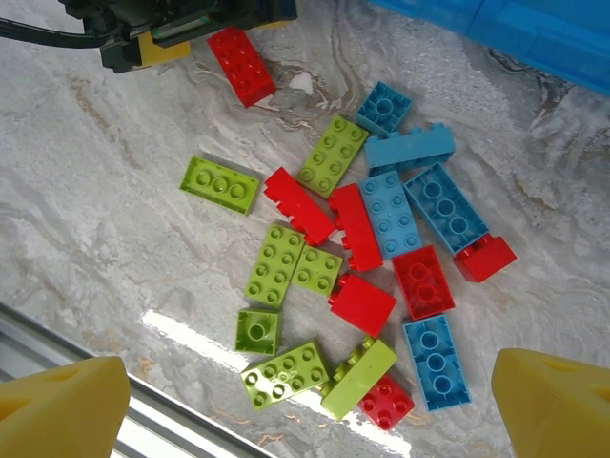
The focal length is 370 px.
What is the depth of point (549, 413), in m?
0.074
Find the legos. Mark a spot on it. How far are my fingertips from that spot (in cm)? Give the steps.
Where the fingertips would meet: pixel (310, 370), depth ≈ 9.3 cm
Legos: pixel (362, 239), depth ≈ 27.1 cm
Ahead = object depth - fingertip depth = 27.1 - 9.3 = 17.8 cm
Right of the fingertips ≈ 4.0 cm
Down from the fingertips ≈ -2.8 cm
Total distance = sqrt(ahead^2 + right^2 + down^2) = sqrt(17.8^2 + 4.0^2 + (-2.8)^2) = 18.5 cm
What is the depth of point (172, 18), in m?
0.208
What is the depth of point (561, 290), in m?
0.278
